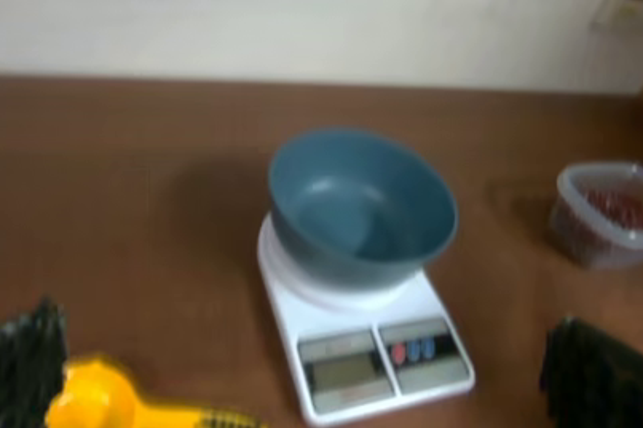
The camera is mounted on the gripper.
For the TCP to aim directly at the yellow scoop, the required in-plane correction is 14.6 cm left and 23.7 cm down.
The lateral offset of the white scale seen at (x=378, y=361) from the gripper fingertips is 5.3 cm right.
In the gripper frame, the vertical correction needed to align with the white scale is 26.1 cm down.
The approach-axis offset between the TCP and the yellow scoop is 16.5 cm.
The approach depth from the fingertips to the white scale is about 23.3 cm.
